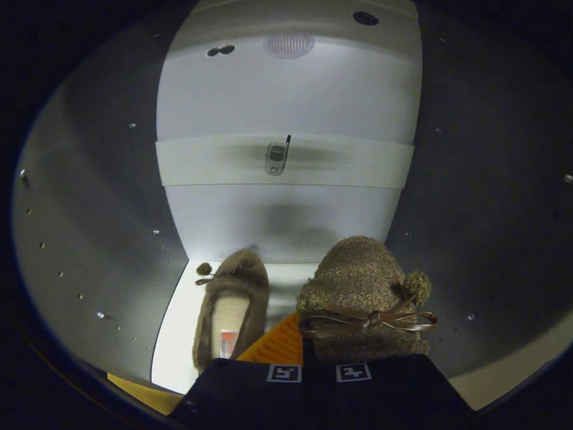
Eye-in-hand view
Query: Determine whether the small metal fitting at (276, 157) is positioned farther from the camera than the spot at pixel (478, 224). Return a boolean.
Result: True
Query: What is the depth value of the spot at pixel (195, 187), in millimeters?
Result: 276
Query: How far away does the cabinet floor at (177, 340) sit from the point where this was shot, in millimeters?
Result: 197
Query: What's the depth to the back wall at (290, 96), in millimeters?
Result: 207
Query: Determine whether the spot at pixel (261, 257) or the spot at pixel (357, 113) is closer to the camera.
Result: spot at pixel (357, 113)
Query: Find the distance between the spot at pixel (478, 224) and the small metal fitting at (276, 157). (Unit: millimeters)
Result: 233
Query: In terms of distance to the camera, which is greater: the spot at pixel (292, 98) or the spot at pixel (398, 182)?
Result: spot at pixel (398, 182)
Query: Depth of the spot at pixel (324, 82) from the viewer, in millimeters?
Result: 195
